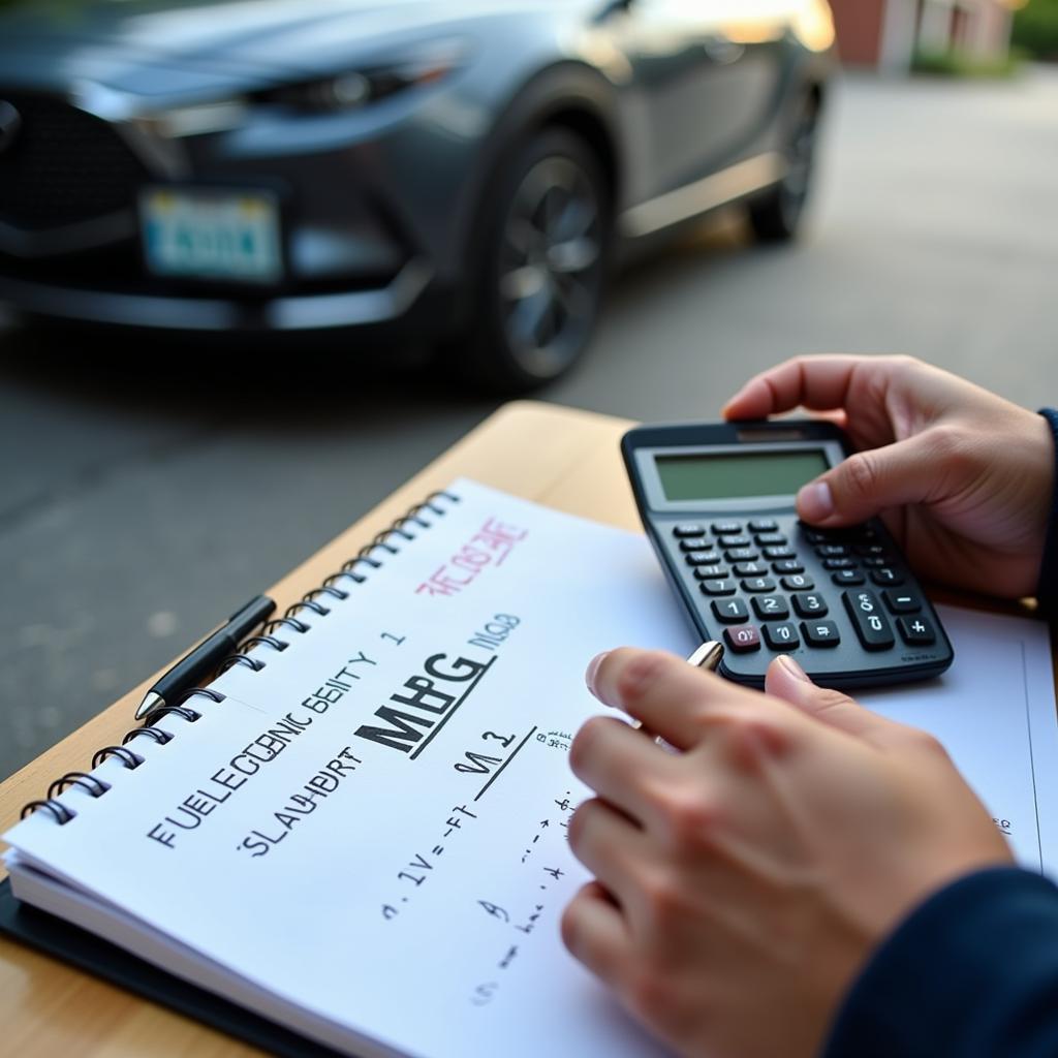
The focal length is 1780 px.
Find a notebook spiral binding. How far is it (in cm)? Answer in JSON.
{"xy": [243, 660], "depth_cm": 87.6}
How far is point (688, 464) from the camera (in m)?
1.033
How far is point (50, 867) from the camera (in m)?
0.748
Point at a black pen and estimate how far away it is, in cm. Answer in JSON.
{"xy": [207, 656], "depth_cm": 88.6}
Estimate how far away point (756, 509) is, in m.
1.011
